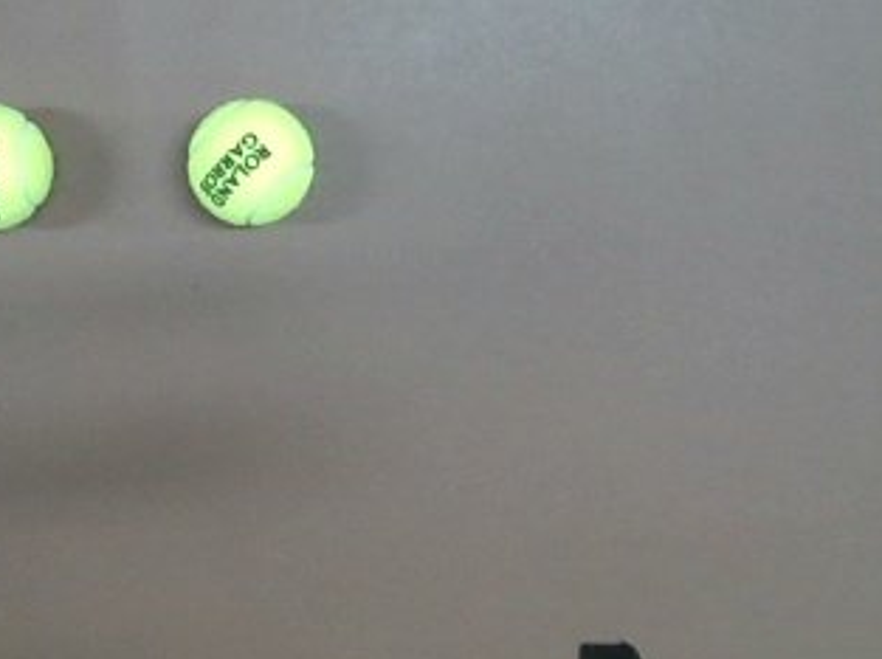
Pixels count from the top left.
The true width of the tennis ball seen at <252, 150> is 6.4 cm.
